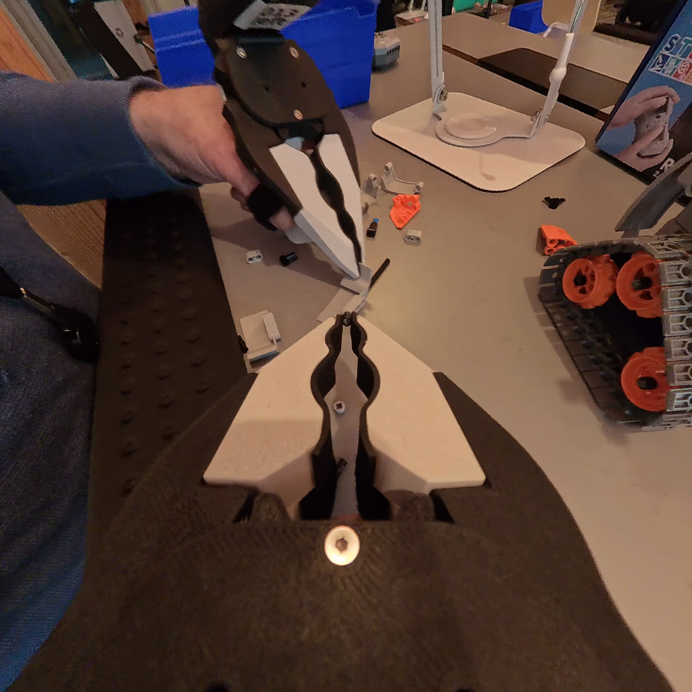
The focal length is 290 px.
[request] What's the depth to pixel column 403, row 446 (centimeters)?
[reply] 7.1cm
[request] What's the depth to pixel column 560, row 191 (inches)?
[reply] 11.7in
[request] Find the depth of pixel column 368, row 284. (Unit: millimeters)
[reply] 238mm
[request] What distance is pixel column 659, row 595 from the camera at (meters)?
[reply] 0.135m
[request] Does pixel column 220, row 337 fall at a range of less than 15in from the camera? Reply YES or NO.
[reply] YES
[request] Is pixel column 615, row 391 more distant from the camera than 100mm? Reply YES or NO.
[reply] YES
